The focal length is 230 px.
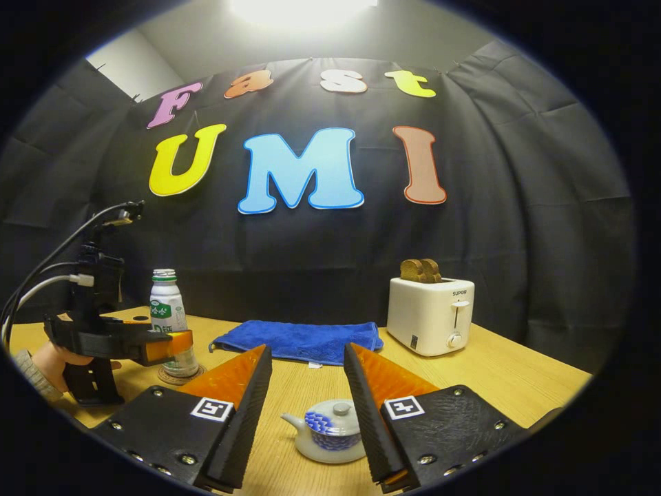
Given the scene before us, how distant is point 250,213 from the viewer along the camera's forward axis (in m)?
0.641

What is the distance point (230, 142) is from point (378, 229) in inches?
24.70

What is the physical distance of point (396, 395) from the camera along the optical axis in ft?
0.246

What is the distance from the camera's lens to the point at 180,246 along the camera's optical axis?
63.5 centimetres

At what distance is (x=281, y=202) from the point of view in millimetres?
645

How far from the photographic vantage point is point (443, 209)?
2.156 feet

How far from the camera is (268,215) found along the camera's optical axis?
2.109 feet

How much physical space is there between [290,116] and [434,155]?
21.55 inches

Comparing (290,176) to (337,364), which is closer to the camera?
(337,364)

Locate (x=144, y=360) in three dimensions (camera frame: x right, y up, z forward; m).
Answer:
(-0.209, -0.149, 0.151)

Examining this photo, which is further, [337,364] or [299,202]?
[299,202]

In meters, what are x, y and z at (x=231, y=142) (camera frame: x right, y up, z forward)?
(-0.348, 0.442, 0.659)

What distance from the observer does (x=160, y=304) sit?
0.782ft

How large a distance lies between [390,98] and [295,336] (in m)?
1.019

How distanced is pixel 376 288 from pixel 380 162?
1.470 feet

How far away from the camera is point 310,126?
667 mm

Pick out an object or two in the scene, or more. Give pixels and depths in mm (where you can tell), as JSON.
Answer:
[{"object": "folded blue towel", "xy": [301, 339], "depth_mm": 448}, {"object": "wooden table", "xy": [500, 372]}, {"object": "white toaster", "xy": [430, 315], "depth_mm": 375}, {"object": "small white teapot", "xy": [330, 432]}]
